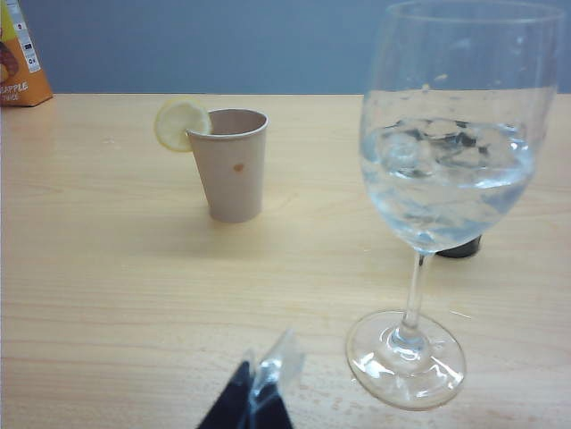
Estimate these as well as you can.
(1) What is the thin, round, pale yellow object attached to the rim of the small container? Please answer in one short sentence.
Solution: It is a slice of lemon.
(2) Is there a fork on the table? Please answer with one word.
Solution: No
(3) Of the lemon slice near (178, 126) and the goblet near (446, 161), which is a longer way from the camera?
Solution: the lemon slice
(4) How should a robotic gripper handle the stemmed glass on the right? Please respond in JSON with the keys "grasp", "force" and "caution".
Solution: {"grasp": "Hold the glass by its stem and keep it upright.", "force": "gentle", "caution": "The glass is fragile and holds liquid, so it should be moved slowly and without tilting."}
